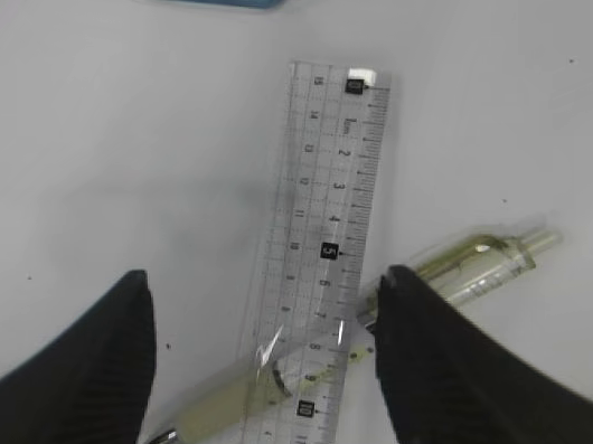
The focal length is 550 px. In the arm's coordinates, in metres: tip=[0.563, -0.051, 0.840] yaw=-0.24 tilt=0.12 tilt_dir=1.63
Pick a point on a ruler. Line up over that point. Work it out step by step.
Ruler: pixel (314, 243)
Going straight down, the gripper lands at: (266, 198)
Error right in the image ≈ 0.016 m
Error up in the image ≈ -0.014 m
Image right, in the arm's axes = (cos(yaw), sin(yaw)) = (cos(-0.24), sin(-0.24)) = (0.971, -0.238)
Image up, in the arm's axes = (-sin(yaw), cos(yaw)) = (0.238, 0.971)
Move = error right · image right + error up · image up = 0.016 · (0.971, -0.238) + (-0.014) · (0.238, 0.971) = (0.012, -0.017) m
Target = tip + move = (0.563, -0.051) + (0.012, -0.017) = (0.575, -0.068) m
Length of the move = √(0.012² + (-0.017)²) = 0.021 m
Lined up before moving (within 0.02 m)? 0.021 ≥ 0.02, so no
